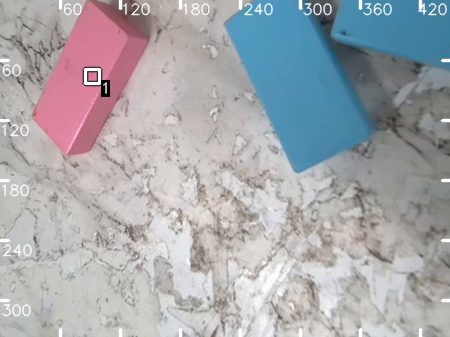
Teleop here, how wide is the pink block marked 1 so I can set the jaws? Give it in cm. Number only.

3.2

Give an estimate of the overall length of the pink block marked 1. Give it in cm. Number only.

6.8

